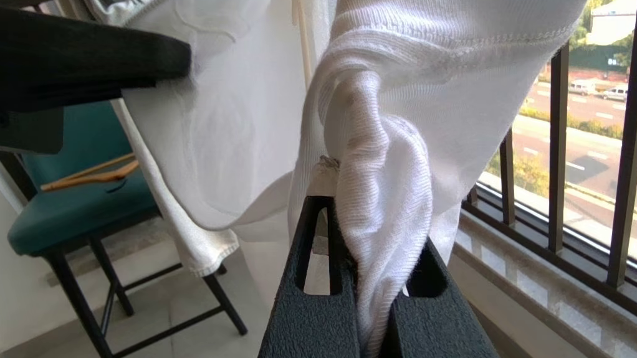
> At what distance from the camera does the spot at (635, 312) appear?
71.5 cm
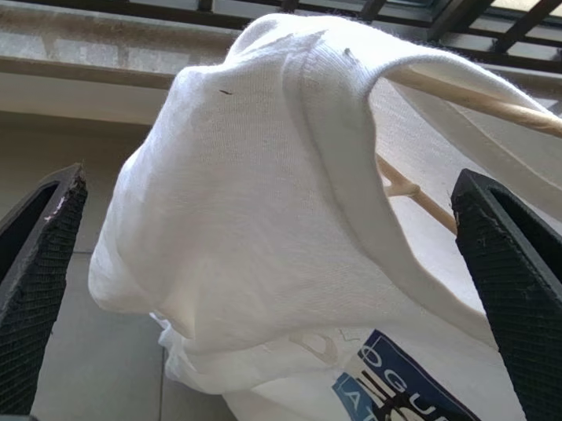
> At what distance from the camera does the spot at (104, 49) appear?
82.7 cm
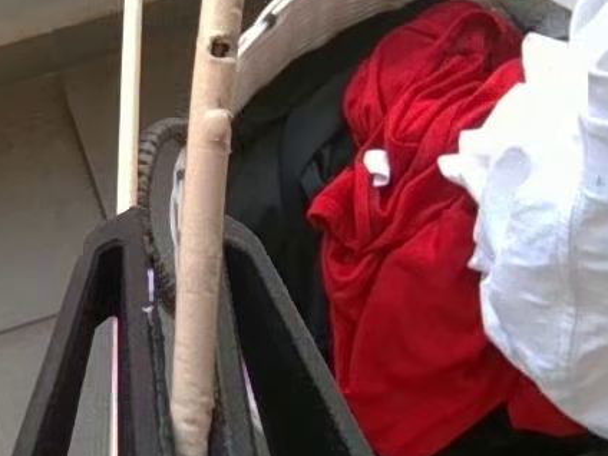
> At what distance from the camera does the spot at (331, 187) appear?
60.0 cm
